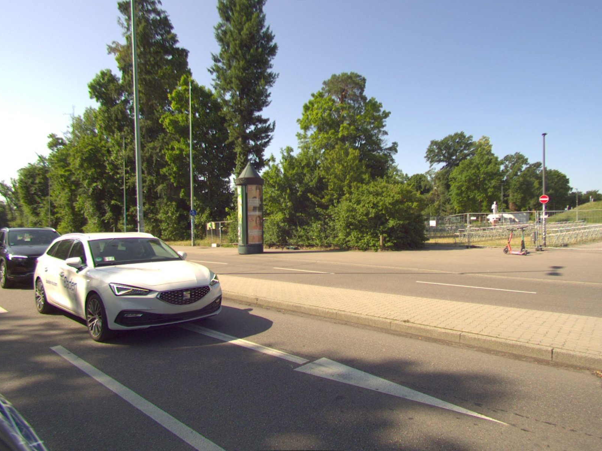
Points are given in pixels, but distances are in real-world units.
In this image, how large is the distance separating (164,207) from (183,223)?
496 cm

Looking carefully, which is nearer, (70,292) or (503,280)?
(70,292)

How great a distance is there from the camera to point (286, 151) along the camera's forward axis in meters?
26.0

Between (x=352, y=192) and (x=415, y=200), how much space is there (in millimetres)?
3866

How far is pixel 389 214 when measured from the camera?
21.5 metres

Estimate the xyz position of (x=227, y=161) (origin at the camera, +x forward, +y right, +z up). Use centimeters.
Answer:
(3773, -733, 632)

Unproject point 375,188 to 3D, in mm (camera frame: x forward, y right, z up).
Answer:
(22701, 4515, 2211)

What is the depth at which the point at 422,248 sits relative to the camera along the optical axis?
883 inches

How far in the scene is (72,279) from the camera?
5579 mm

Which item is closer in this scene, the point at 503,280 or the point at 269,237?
the point at 503,280

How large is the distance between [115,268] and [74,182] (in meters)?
53.3

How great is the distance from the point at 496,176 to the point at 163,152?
60374 mm

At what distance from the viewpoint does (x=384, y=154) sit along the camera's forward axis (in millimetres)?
50032

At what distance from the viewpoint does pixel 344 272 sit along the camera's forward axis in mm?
13409

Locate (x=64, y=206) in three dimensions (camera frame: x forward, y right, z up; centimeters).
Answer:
(6291, -3948, 308)

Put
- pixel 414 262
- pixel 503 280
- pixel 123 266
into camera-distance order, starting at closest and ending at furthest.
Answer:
1. pixel 123 266
2. pixel 503 280
3. pixel 414 262

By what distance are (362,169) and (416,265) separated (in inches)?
425

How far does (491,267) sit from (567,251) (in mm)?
7158

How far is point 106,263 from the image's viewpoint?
5464 mm

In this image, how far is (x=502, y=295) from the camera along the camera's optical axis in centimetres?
828

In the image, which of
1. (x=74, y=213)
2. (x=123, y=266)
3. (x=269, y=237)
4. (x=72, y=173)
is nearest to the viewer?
(x=123, y=266)

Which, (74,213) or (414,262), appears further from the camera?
(74,213)

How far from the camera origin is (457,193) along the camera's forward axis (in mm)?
73093
